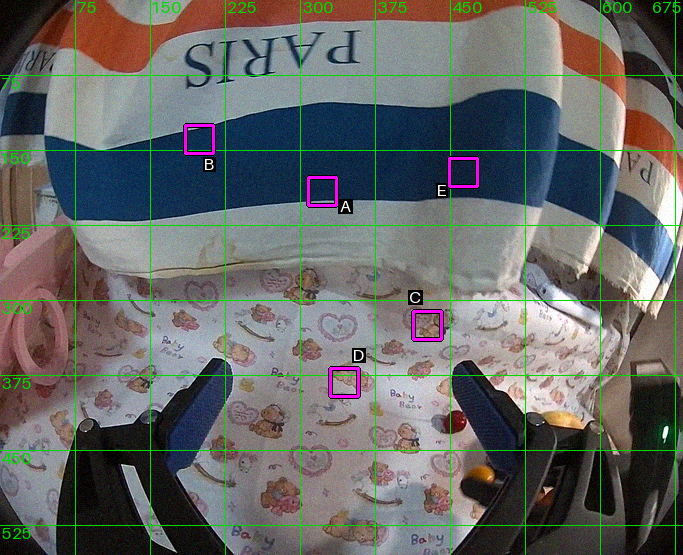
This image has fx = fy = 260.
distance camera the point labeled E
11.8 centimetres
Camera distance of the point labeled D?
27.1 centimetres
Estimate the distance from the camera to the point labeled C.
24.2 centimetres
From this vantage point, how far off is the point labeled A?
15.3 centimetres
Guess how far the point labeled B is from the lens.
13.9 centimetres
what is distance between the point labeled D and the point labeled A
20.3 centimetres
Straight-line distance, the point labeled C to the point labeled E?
16.0 centimetres
